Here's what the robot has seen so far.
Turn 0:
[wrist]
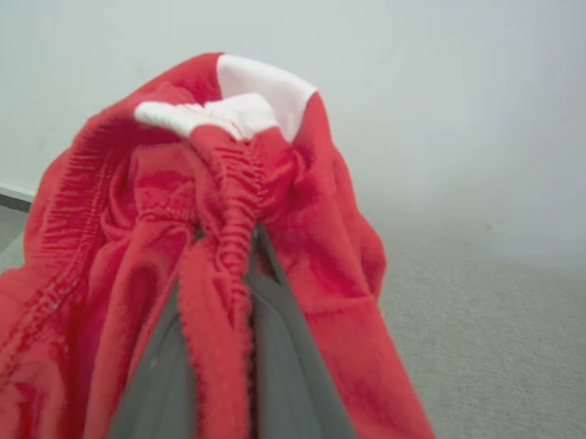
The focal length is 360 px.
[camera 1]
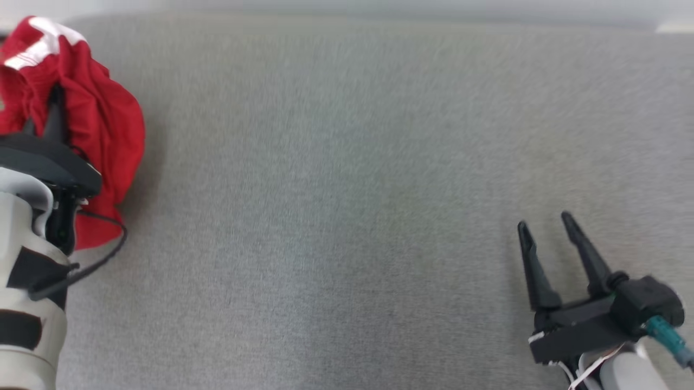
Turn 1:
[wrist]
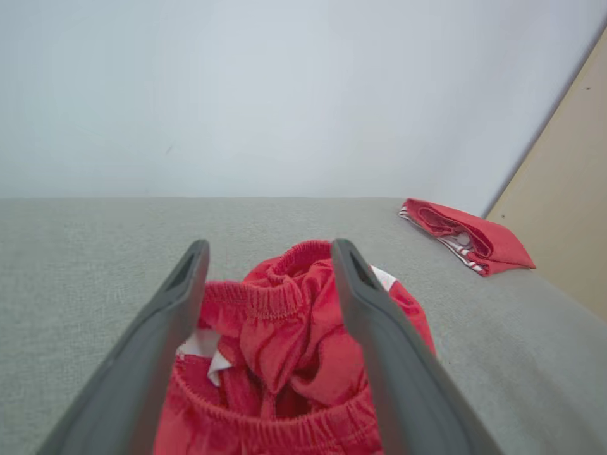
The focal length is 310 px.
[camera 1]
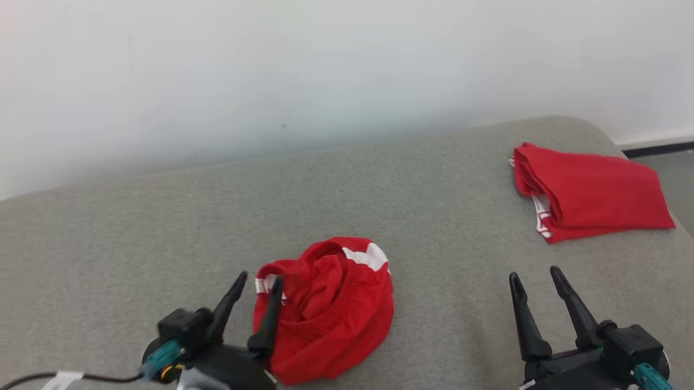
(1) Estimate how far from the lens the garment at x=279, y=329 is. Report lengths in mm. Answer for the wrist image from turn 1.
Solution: 154 mm
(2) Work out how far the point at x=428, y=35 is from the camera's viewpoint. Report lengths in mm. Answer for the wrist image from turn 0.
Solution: 376 mm
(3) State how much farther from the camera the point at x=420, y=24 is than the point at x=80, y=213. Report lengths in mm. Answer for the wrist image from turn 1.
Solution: 386 mm
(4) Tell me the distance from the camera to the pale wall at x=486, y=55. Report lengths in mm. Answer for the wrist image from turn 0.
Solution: 387 mm
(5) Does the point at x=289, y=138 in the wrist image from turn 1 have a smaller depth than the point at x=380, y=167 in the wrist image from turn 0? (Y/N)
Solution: N
